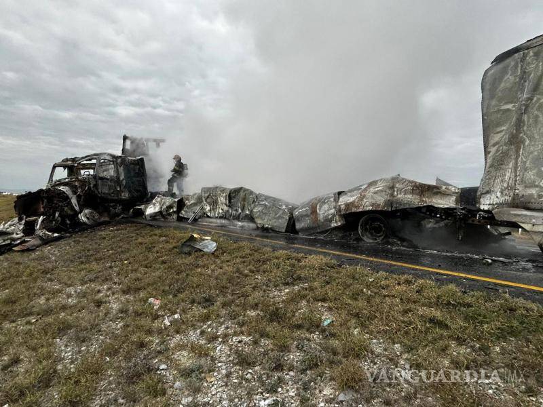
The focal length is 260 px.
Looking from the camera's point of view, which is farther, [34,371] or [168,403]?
[34,371]

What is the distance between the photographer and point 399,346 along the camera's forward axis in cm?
258

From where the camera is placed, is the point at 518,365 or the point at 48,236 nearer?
the point at 518,365

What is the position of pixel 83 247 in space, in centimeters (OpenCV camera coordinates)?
(-551, 128, 771)

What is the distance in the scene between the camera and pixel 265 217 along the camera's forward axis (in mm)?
9688

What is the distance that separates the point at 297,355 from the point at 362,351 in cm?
64

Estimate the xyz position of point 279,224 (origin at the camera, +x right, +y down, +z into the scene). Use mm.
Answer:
(299, 755, 9281)

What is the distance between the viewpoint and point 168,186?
15.0 m

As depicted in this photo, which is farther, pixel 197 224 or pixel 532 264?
pixel 197 224

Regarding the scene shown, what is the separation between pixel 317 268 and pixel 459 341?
240 centimetres

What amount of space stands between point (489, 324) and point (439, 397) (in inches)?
45.4

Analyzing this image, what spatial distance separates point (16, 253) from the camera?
25.2 ft

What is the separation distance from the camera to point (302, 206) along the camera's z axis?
8.95 meters

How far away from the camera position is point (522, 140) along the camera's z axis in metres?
4.61

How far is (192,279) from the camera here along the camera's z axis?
4.75 meters

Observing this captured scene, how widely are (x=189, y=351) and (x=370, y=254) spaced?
4368mm

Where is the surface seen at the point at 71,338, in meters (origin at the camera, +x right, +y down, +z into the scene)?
(-2.63, 1.78, 3.46)

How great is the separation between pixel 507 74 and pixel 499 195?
7.20 feet

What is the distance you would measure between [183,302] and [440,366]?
10.8 ft

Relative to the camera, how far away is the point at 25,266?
6414mm

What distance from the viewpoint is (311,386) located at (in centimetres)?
232

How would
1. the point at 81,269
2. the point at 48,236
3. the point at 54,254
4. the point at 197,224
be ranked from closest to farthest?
the point at 81,269
the point at 54,254
the point at 48,236
the point at 197,224

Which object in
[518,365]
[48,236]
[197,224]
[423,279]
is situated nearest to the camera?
[518,365]
